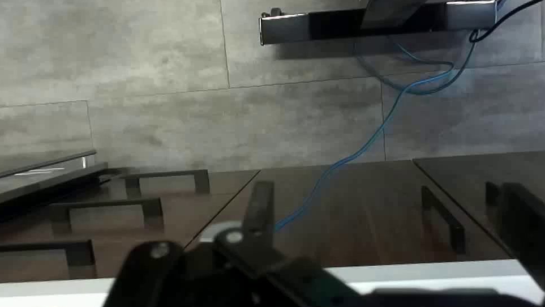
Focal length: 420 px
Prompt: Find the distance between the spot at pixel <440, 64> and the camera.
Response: 114.6 cm

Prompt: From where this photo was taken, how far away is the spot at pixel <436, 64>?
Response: 114.8 cm

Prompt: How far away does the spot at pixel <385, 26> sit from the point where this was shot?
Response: 110.5 cm

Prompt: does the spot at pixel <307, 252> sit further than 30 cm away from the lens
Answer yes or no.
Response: yes

